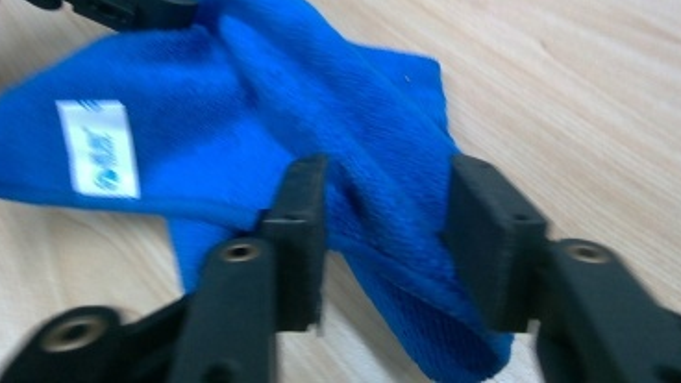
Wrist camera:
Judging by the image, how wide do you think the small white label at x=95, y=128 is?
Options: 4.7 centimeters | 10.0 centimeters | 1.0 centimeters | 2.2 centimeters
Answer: 2.2 centimeters
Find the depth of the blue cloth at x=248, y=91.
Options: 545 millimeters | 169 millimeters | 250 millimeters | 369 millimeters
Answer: 169 millimeters
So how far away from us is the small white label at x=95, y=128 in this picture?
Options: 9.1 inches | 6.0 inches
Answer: 6.0 inches
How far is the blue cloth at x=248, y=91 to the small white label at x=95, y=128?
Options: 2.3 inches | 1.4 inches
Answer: 2.3 inches
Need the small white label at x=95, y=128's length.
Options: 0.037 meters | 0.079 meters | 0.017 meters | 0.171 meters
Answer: 0.037 meters
